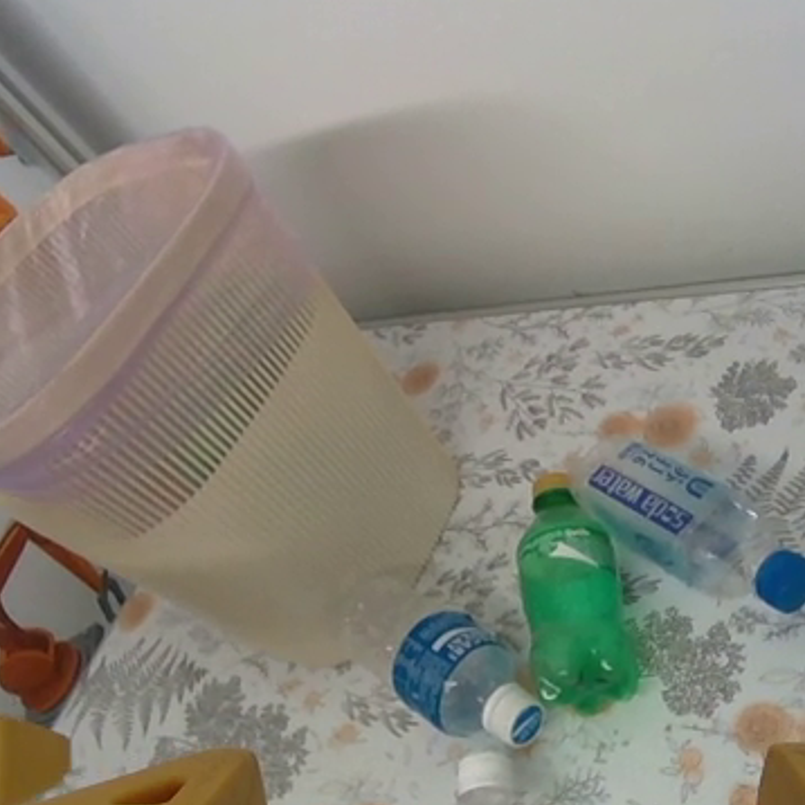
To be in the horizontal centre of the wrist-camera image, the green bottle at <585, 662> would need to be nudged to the left.
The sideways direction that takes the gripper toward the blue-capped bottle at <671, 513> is right.
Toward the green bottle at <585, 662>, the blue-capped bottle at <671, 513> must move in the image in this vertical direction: down.
